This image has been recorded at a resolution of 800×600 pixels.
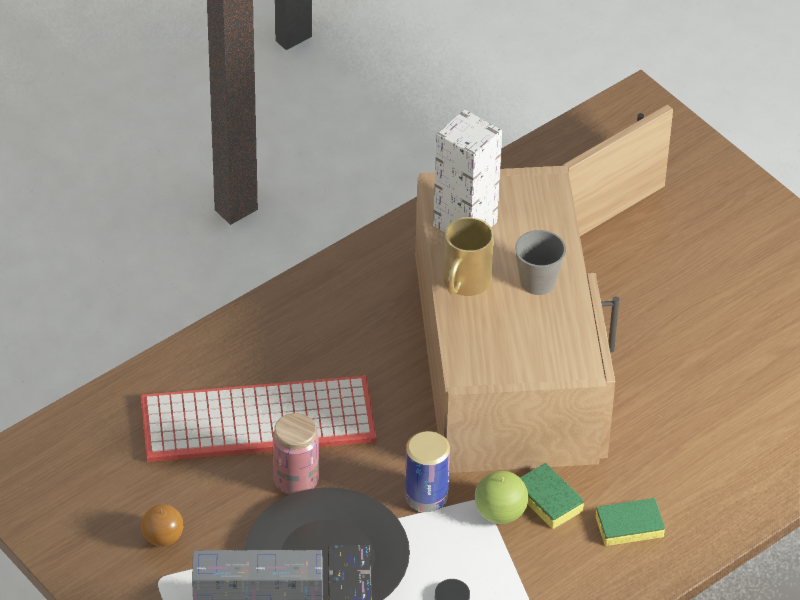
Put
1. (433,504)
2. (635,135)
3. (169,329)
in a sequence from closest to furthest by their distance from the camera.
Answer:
(433,504)
(635,135)
(169,329)

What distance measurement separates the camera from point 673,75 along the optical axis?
656.0cm

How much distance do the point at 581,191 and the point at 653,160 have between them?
0.535 feet

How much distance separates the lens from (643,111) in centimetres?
551.6

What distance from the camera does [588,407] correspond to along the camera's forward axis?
4.877 meters

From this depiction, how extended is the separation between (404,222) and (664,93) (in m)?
0.551

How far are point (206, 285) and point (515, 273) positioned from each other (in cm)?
126.8

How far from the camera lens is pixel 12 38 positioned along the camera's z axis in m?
6.602

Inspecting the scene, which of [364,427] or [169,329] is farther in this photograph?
[169,329]

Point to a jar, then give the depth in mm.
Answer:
(295, 453), 4848 mm

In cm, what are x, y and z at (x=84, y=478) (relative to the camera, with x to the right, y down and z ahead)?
(-48.7, 27.5, 494.3)

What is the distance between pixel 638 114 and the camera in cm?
529.2

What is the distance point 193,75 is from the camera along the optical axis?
6.537 meters

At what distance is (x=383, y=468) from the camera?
496.7 cm

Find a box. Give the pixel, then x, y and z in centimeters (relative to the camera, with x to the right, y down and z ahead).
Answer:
(467, 171), at (10.4, -19.7, 492.3)

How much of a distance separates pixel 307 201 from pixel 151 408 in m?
1.346

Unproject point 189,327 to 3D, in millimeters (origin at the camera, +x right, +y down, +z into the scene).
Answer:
(-339, 44, 5159)

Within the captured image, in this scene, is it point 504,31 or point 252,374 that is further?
point 504,31

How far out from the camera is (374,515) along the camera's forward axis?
4884mm
